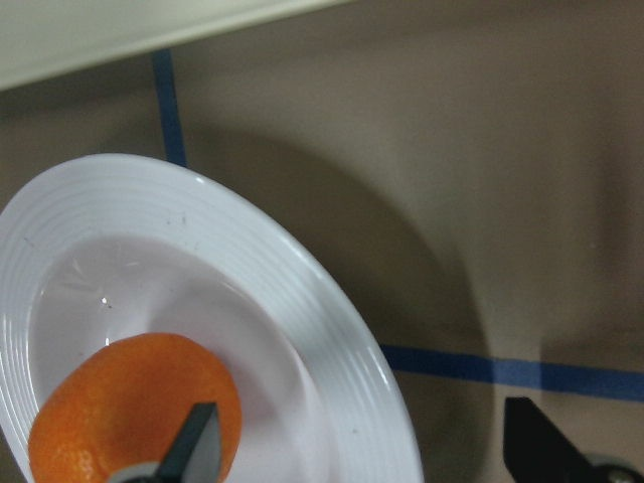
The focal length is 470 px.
Prompt: what in-plane offset gets the end effector aligned with the plate near <124, 246> in the wrist cam view
Tell me briefly.
Response: 9.3 cm left and 5.4 cm up.

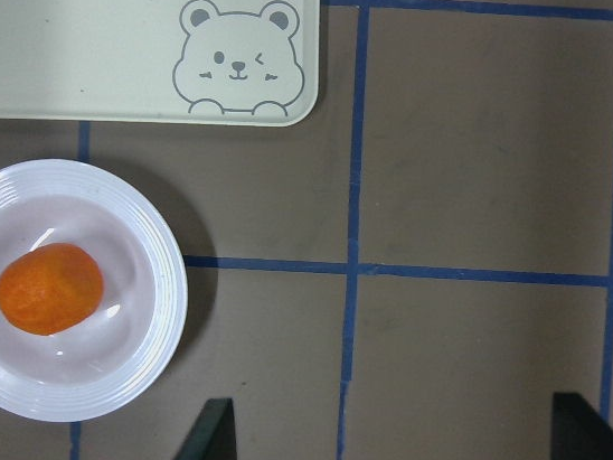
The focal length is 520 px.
Prompt: what in-plane offset gets the end effector aligned with the tray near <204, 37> in the wrist cam view
Tell me briefly.
Response: 14.5 cm left and 19.2 cm up.

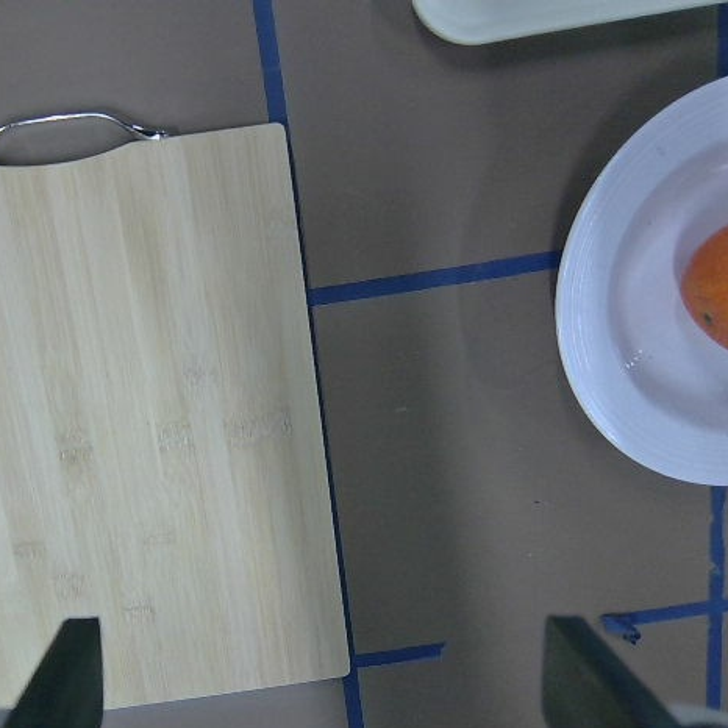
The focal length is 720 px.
Prompt: what in-plane offset gets the end effector aligned with the orange in the wrist cam view
Tell me briefly.
Response: 22.0 cm right and 8.5 cm up.

